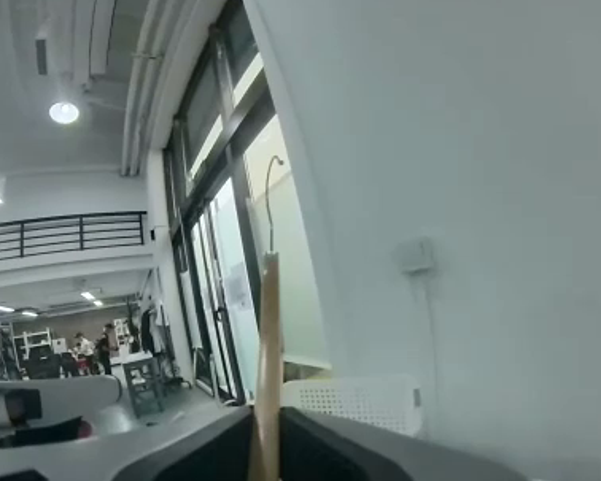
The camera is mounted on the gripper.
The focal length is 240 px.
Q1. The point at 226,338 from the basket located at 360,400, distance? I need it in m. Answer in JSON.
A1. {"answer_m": 2.02}

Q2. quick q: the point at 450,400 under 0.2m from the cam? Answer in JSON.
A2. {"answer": false}

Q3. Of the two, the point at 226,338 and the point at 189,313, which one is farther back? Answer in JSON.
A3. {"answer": "point at 189,313"}

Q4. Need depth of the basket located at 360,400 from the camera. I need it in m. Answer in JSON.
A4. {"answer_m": 0.55}

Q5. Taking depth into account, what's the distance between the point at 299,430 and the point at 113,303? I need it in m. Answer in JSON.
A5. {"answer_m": 6.04}

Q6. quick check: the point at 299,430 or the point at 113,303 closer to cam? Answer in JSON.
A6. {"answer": "point at 299,430"}

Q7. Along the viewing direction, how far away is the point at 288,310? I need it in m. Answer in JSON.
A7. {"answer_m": 1.63}

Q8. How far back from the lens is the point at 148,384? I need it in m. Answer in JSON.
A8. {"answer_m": 2.50}

